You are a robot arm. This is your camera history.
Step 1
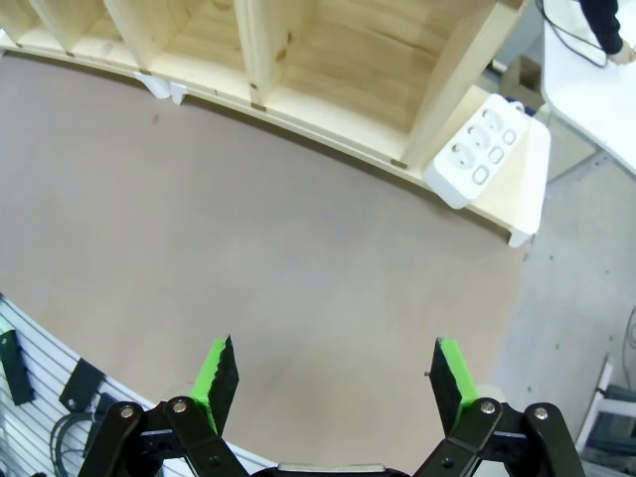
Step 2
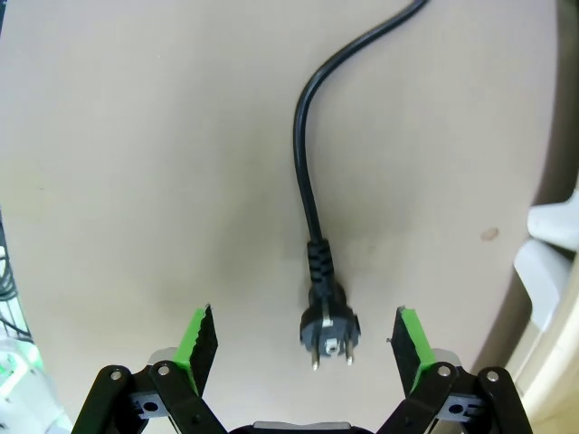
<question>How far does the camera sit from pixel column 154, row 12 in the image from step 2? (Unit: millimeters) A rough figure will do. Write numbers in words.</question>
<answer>One hundred forty-six millimetres</answer>
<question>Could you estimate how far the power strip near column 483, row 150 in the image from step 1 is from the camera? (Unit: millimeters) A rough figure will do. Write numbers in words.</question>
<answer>Four hundred ten millimetres</answer>
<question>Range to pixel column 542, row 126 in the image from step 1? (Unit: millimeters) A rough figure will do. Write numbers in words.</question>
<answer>Four hundred seventy-three millimetres</answer>
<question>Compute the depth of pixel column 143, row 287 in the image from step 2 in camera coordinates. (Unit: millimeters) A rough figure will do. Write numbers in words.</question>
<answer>Two hundred two millimetres</answer>
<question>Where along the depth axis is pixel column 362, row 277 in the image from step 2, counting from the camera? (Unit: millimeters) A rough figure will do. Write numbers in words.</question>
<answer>Two hundred eleven millimetres</answer>
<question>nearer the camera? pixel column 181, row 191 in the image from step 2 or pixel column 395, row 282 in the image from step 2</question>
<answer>Pixel column 181, row 191 in the image from step 2</answer>
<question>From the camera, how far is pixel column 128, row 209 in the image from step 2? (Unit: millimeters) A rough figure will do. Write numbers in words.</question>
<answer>One hundred eighty-three millimetres</answer>
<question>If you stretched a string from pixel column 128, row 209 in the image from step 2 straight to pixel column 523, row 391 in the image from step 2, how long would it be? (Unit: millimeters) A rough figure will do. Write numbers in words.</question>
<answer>Three hundred nine millimetres</answer>
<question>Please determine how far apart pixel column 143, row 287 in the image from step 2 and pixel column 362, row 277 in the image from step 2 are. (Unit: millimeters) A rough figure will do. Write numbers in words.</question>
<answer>One hundred forty-six millimetres</answer>
